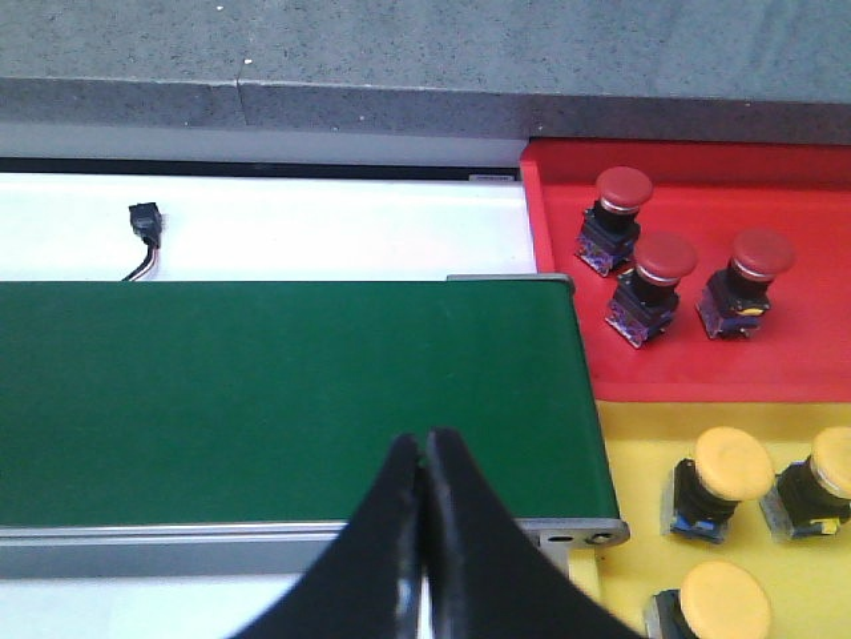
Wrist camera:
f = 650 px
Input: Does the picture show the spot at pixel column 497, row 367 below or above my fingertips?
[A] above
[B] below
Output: A
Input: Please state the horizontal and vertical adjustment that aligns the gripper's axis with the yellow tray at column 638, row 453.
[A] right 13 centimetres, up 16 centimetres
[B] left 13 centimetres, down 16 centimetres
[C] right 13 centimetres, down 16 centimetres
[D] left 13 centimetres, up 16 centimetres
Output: C
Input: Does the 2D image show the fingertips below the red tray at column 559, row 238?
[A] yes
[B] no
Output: A
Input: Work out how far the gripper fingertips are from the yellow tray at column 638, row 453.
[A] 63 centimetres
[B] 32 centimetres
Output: B
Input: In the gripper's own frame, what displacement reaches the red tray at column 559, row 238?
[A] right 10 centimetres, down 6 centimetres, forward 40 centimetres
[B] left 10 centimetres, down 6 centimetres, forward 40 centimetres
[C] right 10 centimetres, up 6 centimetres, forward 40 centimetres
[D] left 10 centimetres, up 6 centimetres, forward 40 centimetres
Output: A
